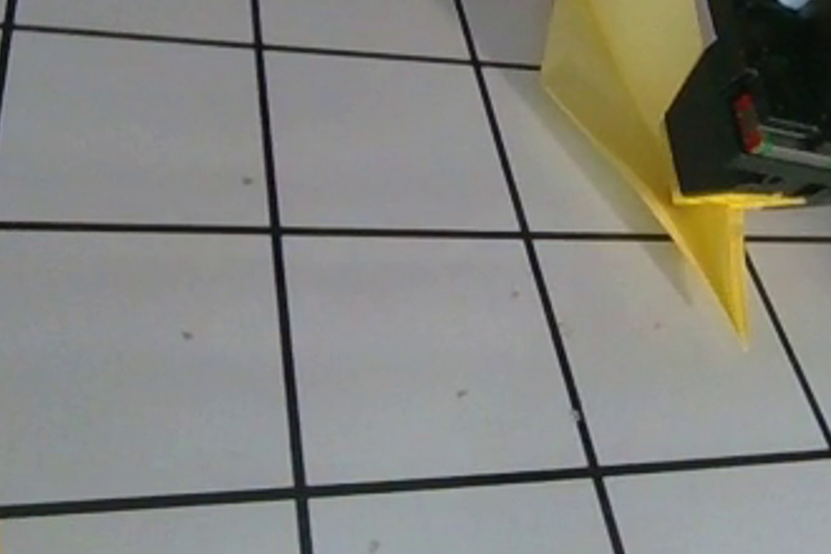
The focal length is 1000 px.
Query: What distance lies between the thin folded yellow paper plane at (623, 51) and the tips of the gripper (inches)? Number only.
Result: 15.5
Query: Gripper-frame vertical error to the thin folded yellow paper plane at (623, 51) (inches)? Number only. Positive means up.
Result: -3.6
